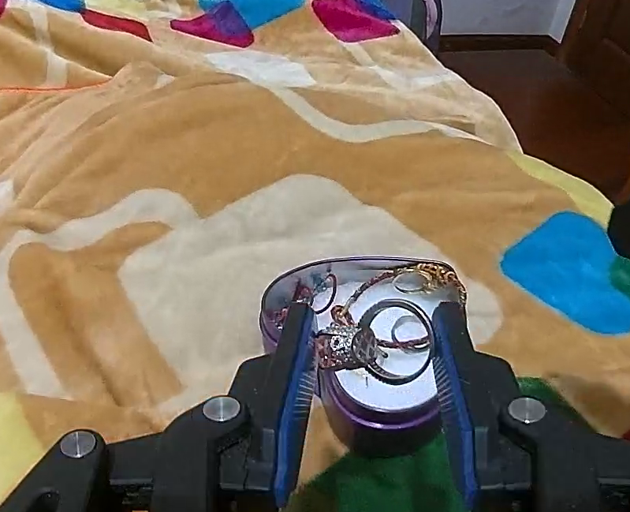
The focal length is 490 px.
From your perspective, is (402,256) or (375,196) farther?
(375,196)

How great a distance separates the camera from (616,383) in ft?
0.701

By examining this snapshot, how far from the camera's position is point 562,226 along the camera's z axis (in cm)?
30.8

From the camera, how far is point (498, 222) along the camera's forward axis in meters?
0.308

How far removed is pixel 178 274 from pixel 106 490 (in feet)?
0.665

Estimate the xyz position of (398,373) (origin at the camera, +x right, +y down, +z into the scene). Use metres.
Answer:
(0.034, 0.050, 0.201)

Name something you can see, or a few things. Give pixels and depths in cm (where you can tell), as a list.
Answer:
- purple heart-shaped jewelry tin (375, 418): 18.5 cm
- silver jeweled ring (367, 345)
- colourful blanket (139, 177): 29.6 cm

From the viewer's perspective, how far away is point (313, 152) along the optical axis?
33.2 cm

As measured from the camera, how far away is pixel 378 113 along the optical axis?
1.270ft

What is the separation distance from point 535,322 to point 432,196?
0.373ft

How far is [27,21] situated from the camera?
1.440 ft

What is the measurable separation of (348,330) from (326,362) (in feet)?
0.096

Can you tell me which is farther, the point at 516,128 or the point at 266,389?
the point at 516,128

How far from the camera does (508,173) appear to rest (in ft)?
1.135

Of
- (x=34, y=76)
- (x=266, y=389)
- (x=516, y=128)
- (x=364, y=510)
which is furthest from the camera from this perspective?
(x=516, y=128)

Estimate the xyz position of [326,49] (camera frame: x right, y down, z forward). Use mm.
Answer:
(11, -286, 633)

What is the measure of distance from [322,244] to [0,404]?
200 mm

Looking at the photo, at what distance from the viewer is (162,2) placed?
68.9 cm
